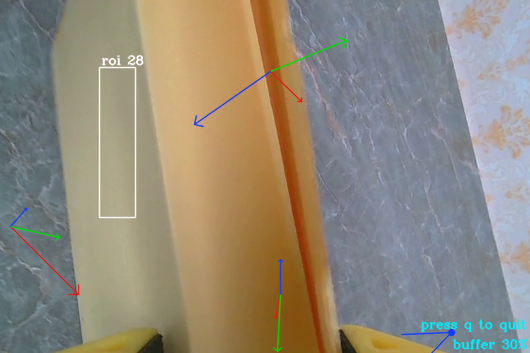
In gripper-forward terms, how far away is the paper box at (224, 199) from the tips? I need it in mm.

Around 10 millimetres forward.

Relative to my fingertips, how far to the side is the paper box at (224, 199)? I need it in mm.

6 millimetres to the left, more or less.

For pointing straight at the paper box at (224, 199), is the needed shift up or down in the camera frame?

Up, toward the paper box at (224, 199).

